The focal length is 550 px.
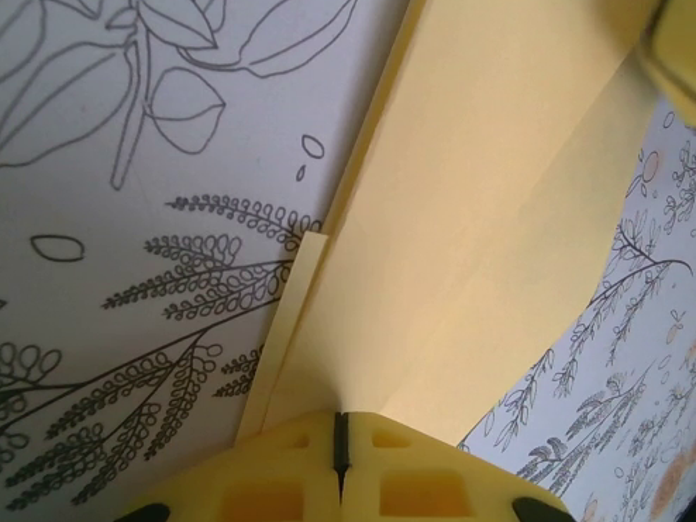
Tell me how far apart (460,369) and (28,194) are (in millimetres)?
90

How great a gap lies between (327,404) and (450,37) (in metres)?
0.062

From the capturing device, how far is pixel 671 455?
0.895ft

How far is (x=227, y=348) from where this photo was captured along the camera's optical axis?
7.6 centimetres

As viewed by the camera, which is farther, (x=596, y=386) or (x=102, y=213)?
(x=596, y=386)

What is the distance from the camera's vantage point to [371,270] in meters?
0.088

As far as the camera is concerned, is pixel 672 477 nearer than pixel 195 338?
No

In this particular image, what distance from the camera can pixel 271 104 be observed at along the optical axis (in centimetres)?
6.9

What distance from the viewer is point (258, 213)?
0.073 metres

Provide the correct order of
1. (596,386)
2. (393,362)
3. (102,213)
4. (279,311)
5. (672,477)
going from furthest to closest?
(672,477) > (596,386) > (393,362) > (279,311) > (102,213)

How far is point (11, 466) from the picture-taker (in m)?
0.061

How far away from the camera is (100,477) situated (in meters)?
0.069

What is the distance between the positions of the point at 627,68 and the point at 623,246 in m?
0.055

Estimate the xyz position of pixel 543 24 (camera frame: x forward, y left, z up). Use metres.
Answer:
(0.096, -0.035, 0.042)

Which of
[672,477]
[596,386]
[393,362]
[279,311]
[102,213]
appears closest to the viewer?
[102,213]

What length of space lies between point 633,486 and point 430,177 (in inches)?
8.58

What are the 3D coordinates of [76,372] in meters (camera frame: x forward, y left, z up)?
(0.063, 0.031, -0.013)

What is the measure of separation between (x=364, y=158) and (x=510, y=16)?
37 mm

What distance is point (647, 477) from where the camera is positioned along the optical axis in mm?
254

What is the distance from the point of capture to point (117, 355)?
0.065 m

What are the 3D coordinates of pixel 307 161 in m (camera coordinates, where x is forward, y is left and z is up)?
(0.075, 0.006, 0.014)

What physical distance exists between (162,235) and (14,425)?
26 millimetres

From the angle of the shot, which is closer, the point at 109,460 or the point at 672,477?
the point at 109,460
